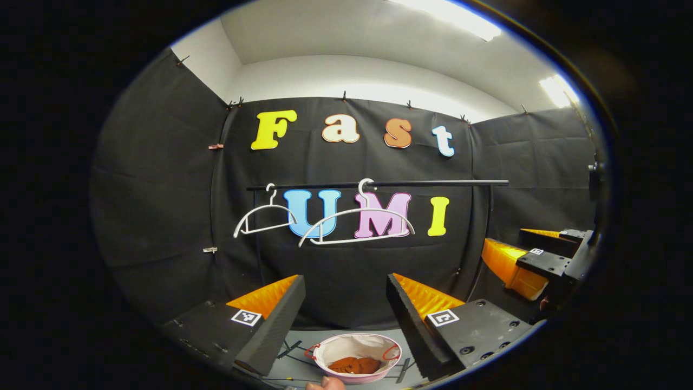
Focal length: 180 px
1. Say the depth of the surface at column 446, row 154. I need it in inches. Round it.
~42 inches
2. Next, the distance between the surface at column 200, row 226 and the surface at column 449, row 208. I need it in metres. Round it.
~1.63 metres
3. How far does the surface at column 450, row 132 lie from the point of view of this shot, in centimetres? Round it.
~108 centimetres
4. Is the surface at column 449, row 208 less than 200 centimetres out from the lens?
yes
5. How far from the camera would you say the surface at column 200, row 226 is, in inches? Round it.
~30 inches
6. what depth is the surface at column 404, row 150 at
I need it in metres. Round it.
~1.07 metres
